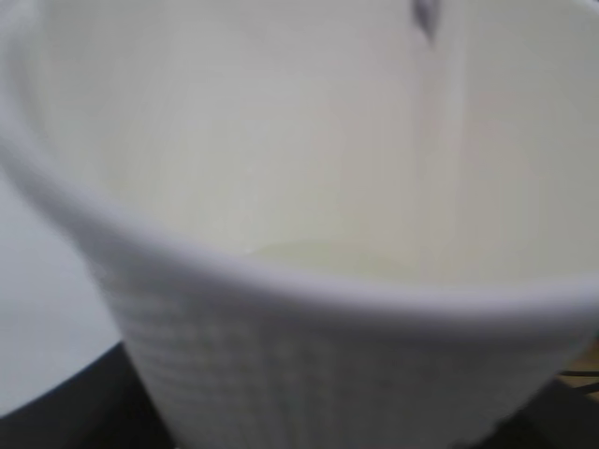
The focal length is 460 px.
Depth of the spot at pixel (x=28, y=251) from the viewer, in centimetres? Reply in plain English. That's 34.5 cm.
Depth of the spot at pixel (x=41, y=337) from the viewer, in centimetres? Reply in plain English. That's 28.6 cm.
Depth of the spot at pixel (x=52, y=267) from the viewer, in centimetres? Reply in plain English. That's 33.3 cm.
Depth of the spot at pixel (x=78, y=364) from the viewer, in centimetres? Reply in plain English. That's 27.5 cm.
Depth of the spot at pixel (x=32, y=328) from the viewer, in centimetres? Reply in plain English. That's 29.1 cm.
